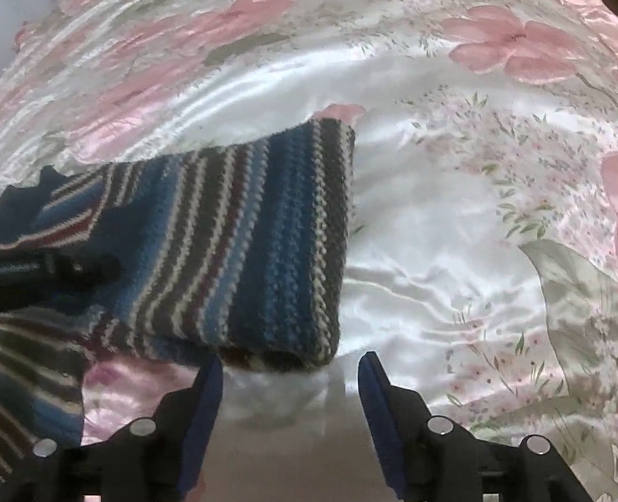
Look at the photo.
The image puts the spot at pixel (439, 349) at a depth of 0.146 m.
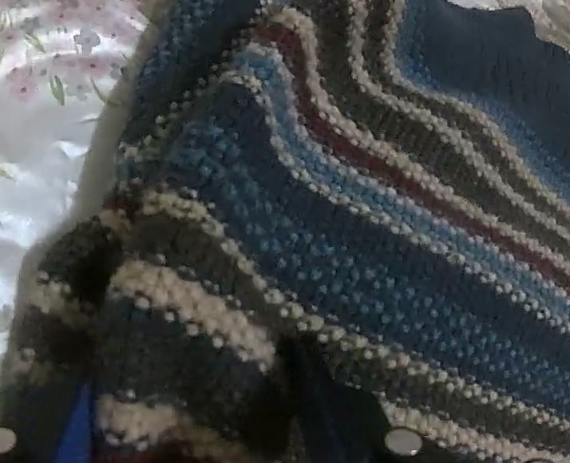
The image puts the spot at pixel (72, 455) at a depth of 0.073 m.
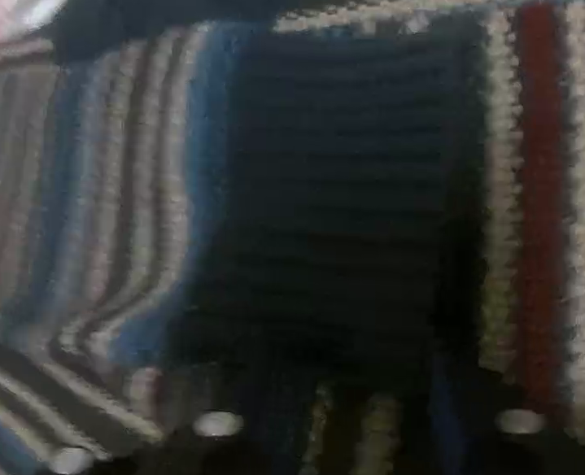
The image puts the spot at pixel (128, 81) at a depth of 0.186 m.
